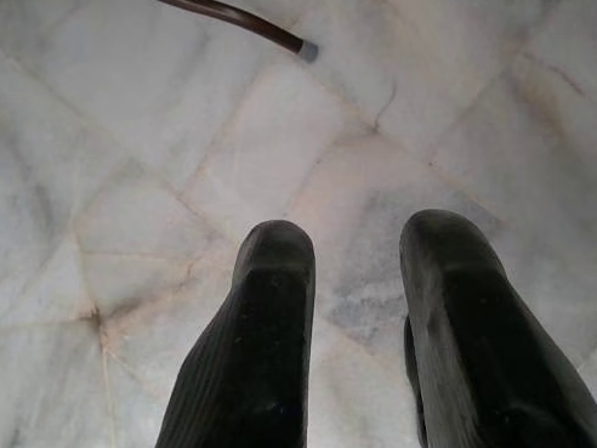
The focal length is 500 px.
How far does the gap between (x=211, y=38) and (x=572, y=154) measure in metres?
0.535

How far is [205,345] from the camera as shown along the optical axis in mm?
68

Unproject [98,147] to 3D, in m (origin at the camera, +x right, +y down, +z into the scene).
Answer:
(-0.303, -0.116, 0.769)

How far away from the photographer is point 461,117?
25.84 inches

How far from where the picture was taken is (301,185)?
0.693 metres

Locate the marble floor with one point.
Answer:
(114, 109)

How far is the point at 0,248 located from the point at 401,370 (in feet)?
2.062

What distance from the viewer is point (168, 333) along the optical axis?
712 millimetres

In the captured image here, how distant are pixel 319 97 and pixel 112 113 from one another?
0.323 m

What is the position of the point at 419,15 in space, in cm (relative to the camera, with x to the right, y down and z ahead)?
(17.0, -29.3, 68.4)

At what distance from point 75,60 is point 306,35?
14.85 inches

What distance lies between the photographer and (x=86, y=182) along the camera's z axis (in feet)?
2.513

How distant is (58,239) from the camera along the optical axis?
2.510 feet

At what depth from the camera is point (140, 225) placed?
738 millimetres

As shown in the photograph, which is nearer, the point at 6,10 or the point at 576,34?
the point at 576,34

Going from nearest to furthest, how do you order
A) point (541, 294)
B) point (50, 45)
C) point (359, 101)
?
point (541, 294), point (359, 101), point (50, 45)

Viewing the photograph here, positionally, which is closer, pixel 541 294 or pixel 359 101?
pixel 541 294

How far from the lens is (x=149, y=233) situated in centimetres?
73.4
